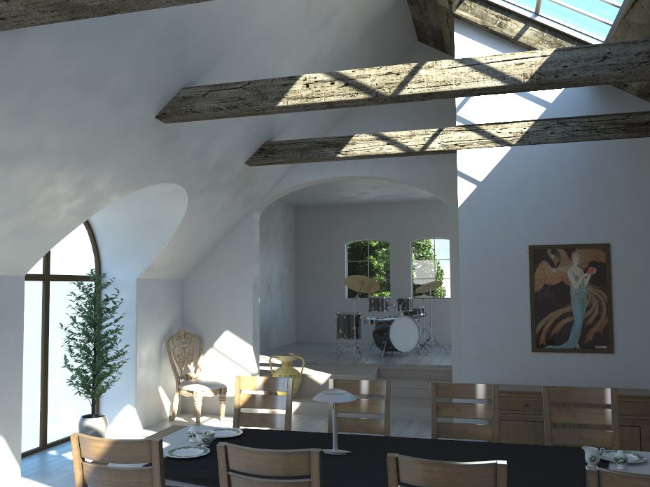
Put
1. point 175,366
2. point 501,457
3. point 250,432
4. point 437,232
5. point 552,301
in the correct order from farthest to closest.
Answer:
1. point 437,232
2. point 175,366
3. point 552,301
4. point 250,432
5. point 501,457

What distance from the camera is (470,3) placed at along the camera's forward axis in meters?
6.39

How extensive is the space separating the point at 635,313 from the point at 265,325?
7035 millimetres

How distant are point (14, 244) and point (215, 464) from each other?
9.59 feet

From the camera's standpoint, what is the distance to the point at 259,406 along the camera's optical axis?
15.5 ft

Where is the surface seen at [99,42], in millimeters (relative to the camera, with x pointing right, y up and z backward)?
(-1474, 1317, -4047)

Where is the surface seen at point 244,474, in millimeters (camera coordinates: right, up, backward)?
(-407, -1170, -3129)

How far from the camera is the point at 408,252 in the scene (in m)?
12.9

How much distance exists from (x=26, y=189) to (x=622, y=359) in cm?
543

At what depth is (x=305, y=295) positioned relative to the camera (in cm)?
1342

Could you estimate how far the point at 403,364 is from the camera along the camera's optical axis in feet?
31.0

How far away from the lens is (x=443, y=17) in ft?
22.0

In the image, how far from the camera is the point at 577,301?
19.8 feet

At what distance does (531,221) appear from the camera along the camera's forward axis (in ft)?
20.3

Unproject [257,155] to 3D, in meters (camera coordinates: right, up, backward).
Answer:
(-0.76, 0.99, -7.00)

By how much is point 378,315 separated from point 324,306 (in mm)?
1176

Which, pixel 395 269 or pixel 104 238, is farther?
pixel 395 269

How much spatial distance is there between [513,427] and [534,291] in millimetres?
1326

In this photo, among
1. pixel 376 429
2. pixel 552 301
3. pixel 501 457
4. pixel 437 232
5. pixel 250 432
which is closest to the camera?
pixel 501 457

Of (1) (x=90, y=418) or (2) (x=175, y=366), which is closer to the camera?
(1) (x=90, y=418)

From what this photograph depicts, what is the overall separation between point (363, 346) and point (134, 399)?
5966mm

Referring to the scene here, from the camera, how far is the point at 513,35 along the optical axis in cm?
626

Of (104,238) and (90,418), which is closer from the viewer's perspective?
(90,418)
